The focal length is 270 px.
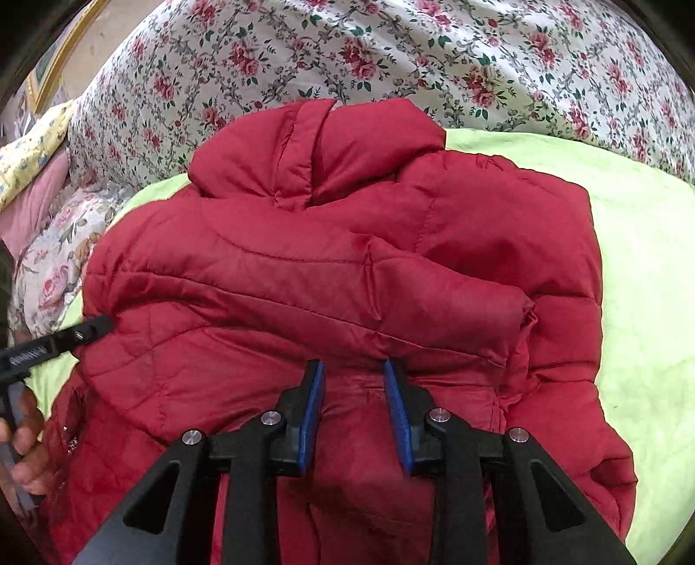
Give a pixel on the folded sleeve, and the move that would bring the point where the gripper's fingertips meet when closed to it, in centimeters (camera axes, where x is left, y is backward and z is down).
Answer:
(391, 300), offset (-1.4, 2.4, -3.5)

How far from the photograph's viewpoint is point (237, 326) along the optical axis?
0.402 ft

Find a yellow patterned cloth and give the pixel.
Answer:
(31,152)

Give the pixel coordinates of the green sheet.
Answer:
(643, 278)

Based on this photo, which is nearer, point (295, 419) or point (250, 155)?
point (295, 419)

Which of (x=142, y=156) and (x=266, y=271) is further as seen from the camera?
(x=142, y=156)

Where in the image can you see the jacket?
[304,244]

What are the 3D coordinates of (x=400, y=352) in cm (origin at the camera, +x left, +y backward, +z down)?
(-1.9, -10.6, 2.2)

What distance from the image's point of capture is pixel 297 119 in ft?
0.692

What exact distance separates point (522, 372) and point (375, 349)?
63mm

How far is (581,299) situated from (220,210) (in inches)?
7.70

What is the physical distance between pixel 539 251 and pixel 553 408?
0.214 feet

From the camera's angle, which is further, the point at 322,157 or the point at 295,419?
the point at 322,157

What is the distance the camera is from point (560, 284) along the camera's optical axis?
0.283 feet

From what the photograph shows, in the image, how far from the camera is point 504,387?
0.304 feet

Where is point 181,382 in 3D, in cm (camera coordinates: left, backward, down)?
(8.3, -10.6, 4.1)

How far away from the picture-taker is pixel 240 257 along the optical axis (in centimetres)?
12.0

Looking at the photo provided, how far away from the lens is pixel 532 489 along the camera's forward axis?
4.3cm

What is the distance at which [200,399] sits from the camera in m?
0.102

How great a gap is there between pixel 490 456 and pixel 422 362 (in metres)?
0.049

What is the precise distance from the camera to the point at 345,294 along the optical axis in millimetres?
110
